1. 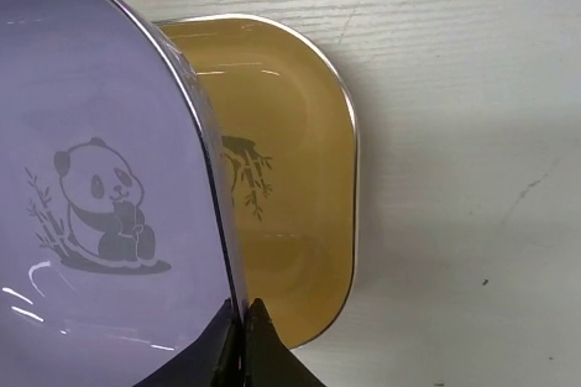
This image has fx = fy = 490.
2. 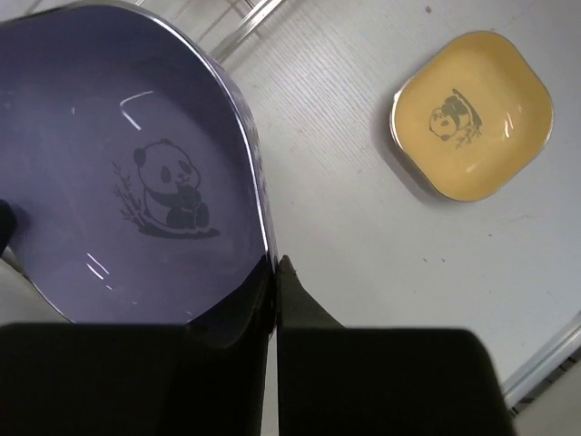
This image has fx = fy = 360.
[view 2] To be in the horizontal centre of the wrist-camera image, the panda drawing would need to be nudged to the right.
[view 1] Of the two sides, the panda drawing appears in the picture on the left.
